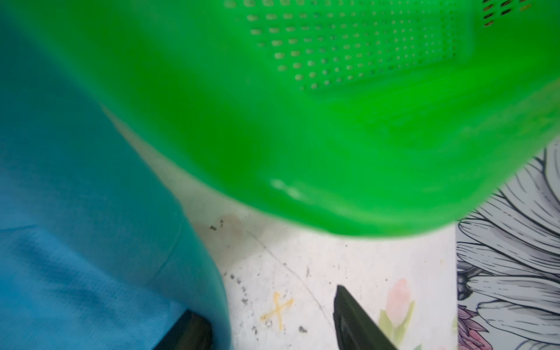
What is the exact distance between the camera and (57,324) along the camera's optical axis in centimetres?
8.4

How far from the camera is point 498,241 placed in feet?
0.900

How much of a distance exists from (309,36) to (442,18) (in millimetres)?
175

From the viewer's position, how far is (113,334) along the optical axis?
0.305 feet

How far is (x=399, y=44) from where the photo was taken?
171 mm

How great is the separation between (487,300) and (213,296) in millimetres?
425

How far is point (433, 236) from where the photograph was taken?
22.1 cm

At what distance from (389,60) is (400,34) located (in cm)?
2.6

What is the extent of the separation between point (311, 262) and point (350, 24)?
0.168 metres

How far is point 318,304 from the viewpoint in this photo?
0.152 m

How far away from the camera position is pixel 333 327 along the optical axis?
16.0cm

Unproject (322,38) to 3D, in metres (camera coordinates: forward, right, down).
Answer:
(0.135, 0.033, -0.094)

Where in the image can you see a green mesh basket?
[333,121]

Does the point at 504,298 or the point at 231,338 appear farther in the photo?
the point at 504,298

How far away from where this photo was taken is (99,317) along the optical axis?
0.090 meters

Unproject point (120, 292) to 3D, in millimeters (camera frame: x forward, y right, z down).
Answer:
(93, -74, 48)

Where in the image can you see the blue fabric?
[76,242]

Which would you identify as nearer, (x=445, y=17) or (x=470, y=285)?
(x=445, y=17)

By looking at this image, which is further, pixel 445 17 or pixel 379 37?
pixel 445 17
